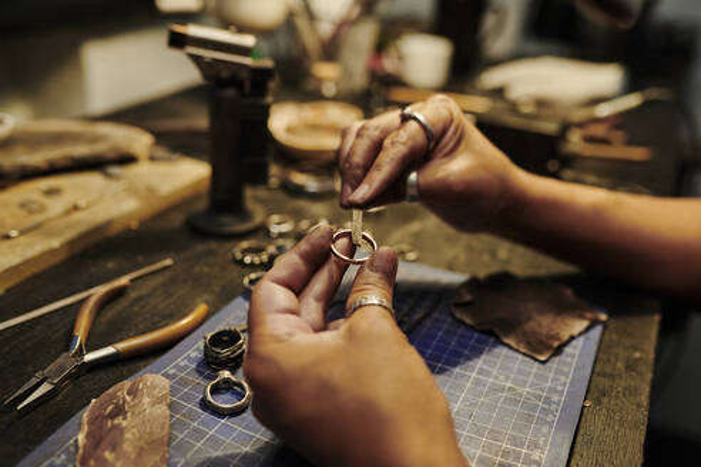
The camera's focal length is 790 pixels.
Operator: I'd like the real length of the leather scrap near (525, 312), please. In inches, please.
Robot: 3.4 inches.
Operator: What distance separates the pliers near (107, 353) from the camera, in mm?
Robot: 389 millimetres.
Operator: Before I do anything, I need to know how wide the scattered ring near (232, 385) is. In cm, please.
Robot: 2.0 centimetres.
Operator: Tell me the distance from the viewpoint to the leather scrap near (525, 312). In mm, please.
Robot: 455 millimetres.
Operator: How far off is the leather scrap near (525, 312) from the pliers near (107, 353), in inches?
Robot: 9.0 inches.
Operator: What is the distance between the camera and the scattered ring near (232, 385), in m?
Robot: 0.381 metres.
